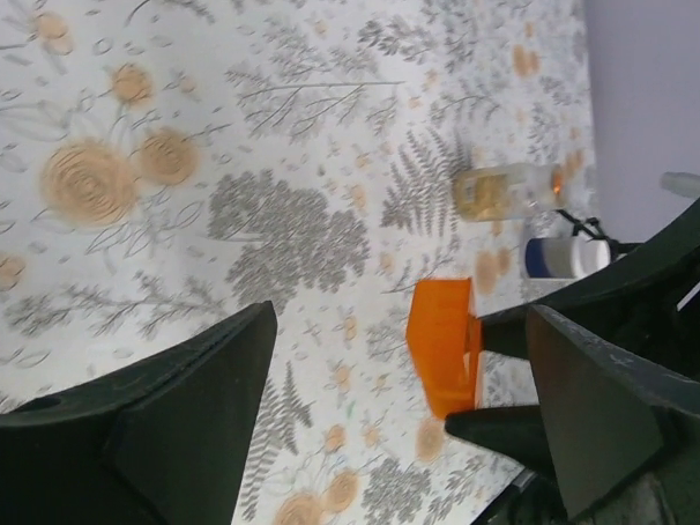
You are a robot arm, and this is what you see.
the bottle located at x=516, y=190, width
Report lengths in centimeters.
4.7

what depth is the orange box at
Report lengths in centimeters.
18.4

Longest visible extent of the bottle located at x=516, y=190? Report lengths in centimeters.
9.9

